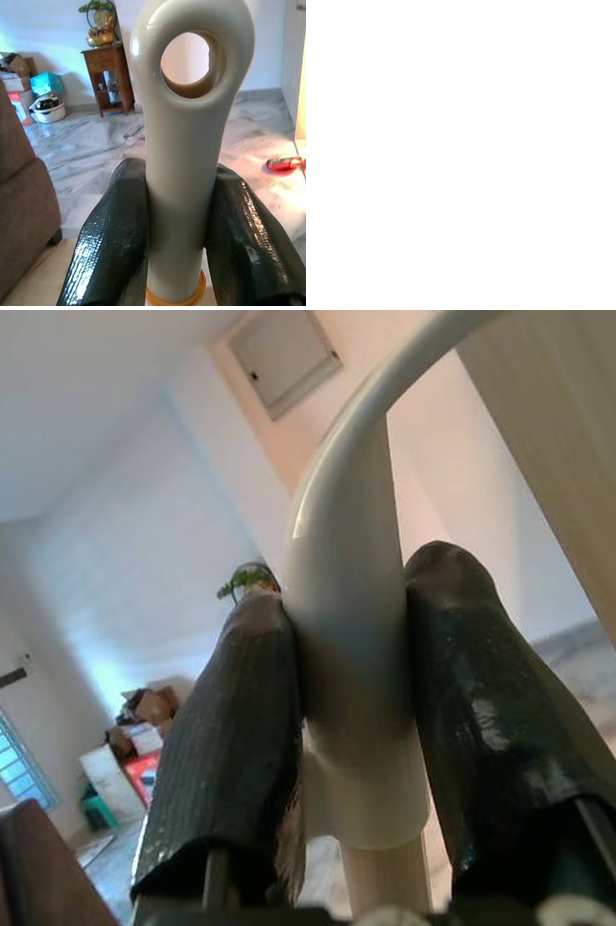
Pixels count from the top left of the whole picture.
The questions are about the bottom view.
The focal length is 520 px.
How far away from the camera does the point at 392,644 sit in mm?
82

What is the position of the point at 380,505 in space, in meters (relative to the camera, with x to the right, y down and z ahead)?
(0.010, -0.016, 0.076)

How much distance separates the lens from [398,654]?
83 millimetres

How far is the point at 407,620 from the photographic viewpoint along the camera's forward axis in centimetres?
8.4

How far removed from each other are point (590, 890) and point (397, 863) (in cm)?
3.3

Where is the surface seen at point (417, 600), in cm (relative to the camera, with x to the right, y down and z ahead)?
(1.7, -0.3, 8.3)

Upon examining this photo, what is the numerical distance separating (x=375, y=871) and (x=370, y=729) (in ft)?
0.113

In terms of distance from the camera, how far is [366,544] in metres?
0.076

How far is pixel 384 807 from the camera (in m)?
0.096

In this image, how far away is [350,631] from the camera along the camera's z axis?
0.080 m

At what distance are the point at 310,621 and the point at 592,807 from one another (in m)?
0.056

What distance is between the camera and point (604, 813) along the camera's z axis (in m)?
0.086

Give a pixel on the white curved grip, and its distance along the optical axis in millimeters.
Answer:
(348, 528), 75 millimeters

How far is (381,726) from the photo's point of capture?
0.287ft
